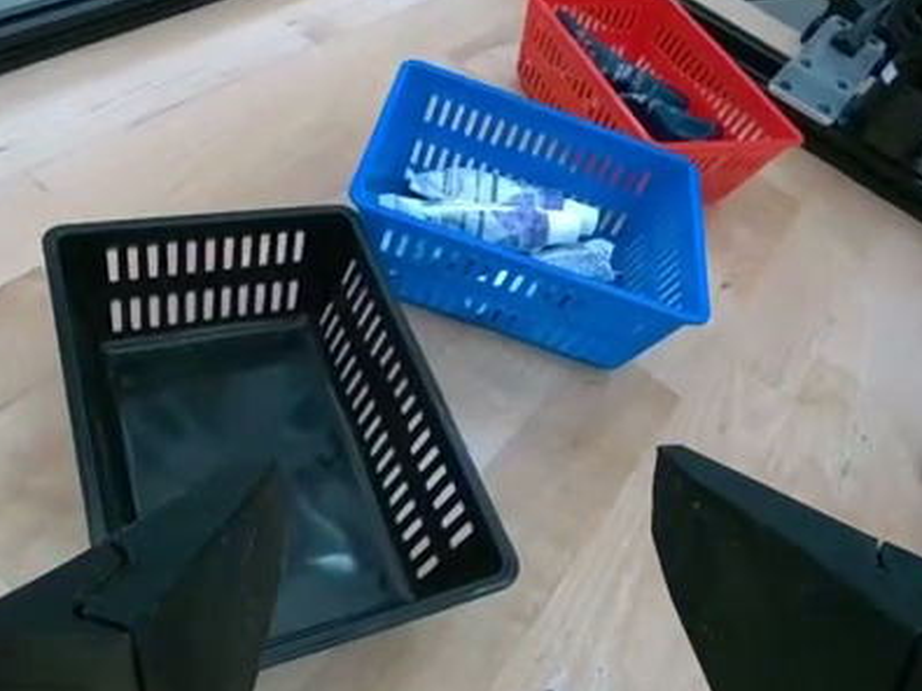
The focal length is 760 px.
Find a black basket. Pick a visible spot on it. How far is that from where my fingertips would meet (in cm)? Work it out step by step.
Where the fingertips would meet: at (466, 472), depth ≈ 11.0 cm
Black basket: at (264, 437), depth ≈ 28.2 cm
Ahead = object depth − fingertip depth = 28.2 − 11.0 = 17.2 cm
Right of the fingertips ≈ -5.9 cm
Down from the fingertips ≈ 1.7 cm
Total distance = √(ahead² + right² + down²) = √(17.2² + (-5.9)² + 1.7²) = 18.3 cm
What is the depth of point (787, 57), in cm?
56.9
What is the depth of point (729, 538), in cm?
8.5
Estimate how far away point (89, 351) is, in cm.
25.6
